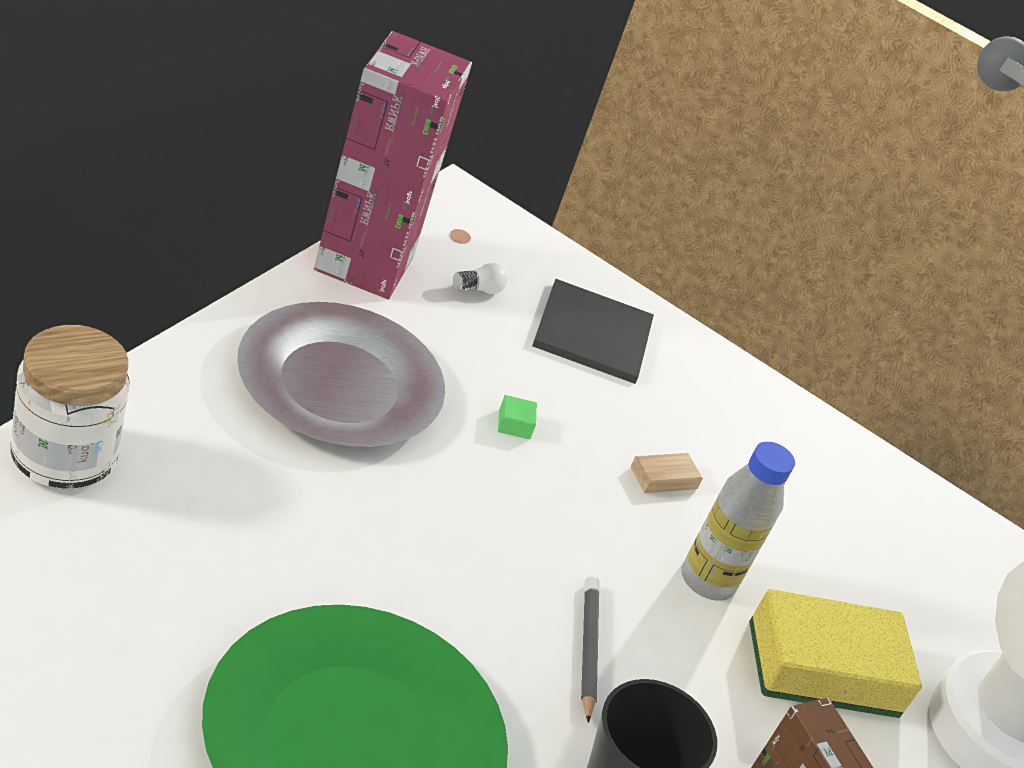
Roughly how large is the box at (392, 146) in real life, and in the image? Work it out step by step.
Real size: about 21.0 cm
Edge pixels: (352, 284), (424, 43)
Apparent size = sqrt((424 - 352)^2 + (284 - 43)^2) = 252 px
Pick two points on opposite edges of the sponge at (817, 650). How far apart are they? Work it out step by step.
Real size: about 11.6 cm
Edge pixels: (752, 640), (916, 667)
Apparent size = sqrt((916 - 752)^2 + (667 - 640)^2) = 166 px
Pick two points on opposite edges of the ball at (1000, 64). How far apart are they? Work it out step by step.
Real size: about 3.8 cm
Edge pixels: (1000, 37), (1000, 90)
Apparent size = 90 - 37 = 53 px
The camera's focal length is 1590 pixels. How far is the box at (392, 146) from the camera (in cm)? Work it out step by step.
Depth = focal length * real size / apparent size = 1590 * 21.0 / 252 = 132.5 cm
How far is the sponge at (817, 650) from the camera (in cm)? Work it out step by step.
Depth = focal length * real size / apparent size = 1590 * 11.6 / 166 = 111.1 cm
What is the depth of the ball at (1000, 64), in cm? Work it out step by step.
Depth = focal length * real size / apparent size = 1590 * 3.8 / 53 = 114.0 cm
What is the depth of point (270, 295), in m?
1.286
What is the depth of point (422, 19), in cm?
331.6
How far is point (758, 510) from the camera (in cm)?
111.1
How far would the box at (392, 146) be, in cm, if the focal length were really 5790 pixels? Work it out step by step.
Depth = focal length * real size / apparent size = 5790 * 21.0 / 252 = 482.5 cm
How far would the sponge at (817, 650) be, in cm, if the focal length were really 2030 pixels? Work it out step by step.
Depth = focal length * real size / apparent size = 2030 * 11.6 / 166 = 141.9 cm
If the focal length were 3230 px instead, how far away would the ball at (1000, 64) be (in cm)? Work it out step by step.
Depth = focal length * real size / apparent size = 3230 * 3.8 / 53 = 231.6 cm
